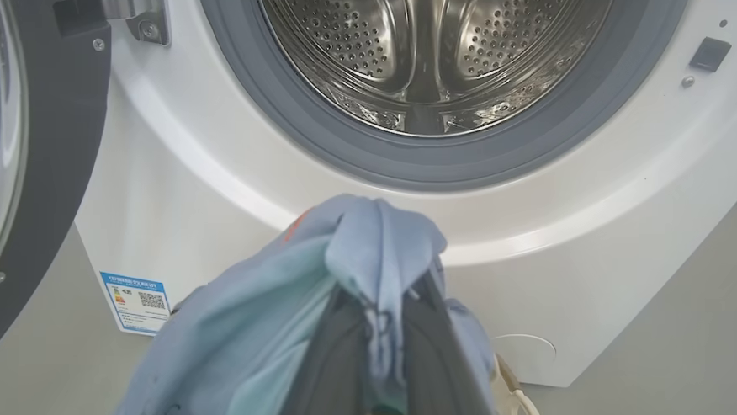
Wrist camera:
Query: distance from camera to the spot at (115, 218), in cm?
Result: 38.3
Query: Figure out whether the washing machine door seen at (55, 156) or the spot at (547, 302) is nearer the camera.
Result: washing machine door seen at (55, 156)
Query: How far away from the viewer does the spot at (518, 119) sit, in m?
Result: 0.333
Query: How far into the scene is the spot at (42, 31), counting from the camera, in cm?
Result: 20.7
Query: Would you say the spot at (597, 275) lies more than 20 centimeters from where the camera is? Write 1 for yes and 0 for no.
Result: 1
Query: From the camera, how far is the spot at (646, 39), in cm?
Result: 26.1
